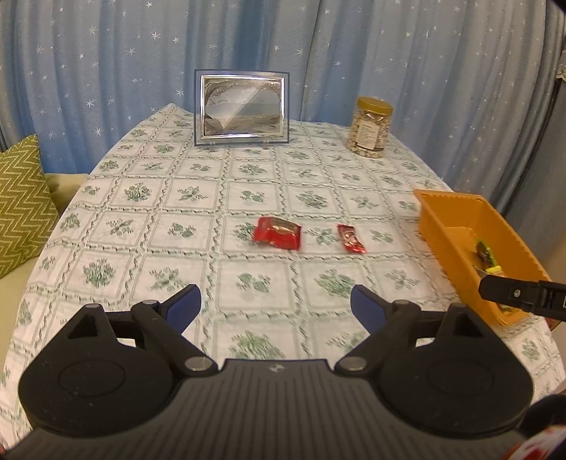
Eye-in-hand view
(1) which of the point at column 486, row 183 and the worktop at column 149, row 219 does the camera see from farther away
Solution: point at column 486, row 183
(2) From the camera's viewpoint, is the point at column 156, row 207 closer in than the point at column 333, row 135? Write 1 for yes and 0 for no.
Solution: 1
(3) Depth reading at the point at column 378, row 335, in cm? A rough figure will do. Number only.
Solution: 7
(4) Length of the straight line joining the worktop at column 149, row 219 and the point at column 156, row 207, in cm? A rough figure will do. Number only.
Solution: 3
(5) Which one's further back, the point at column 125, row 289 or the point at column 182, row 247?
Solution: point at column 182, row 247
(6) depth from camera for the point at column 172, row 166
Report lengths in cm. A rough figure will do. Number only.
Solution: 49
